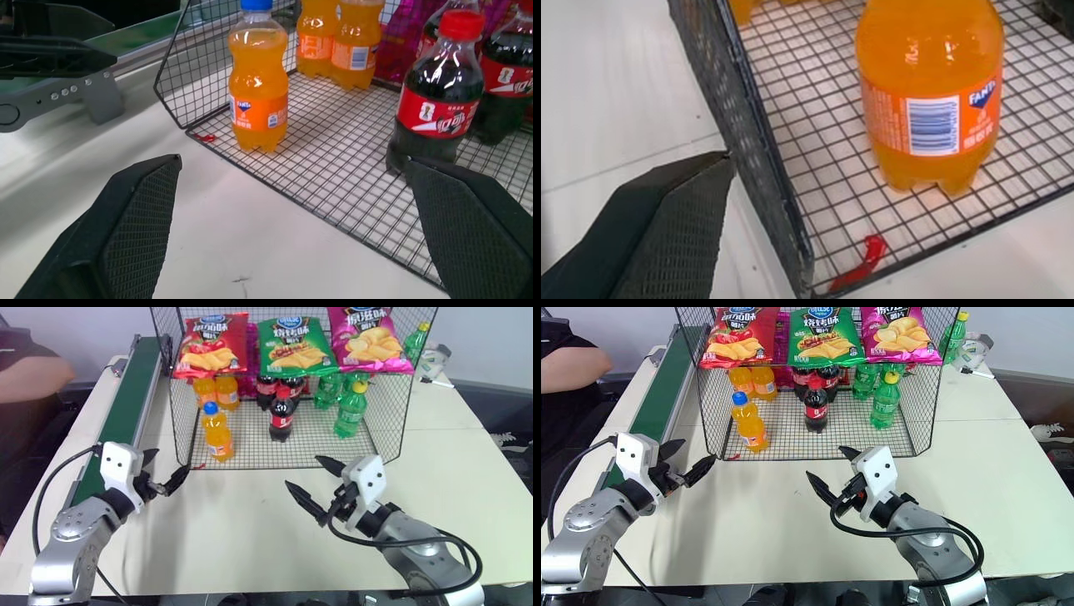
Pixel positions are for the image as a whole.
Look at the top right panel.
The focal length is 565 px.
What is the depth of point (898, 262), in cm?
24.1
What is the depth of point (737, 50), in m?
0.173
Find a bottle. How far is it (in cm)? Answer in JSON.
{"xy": [927, 22], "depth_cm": 21.7}
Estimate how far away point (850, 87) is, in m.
0.329
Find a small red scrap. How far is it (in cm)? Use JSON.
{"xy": [873, 250], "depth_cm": 24.7}
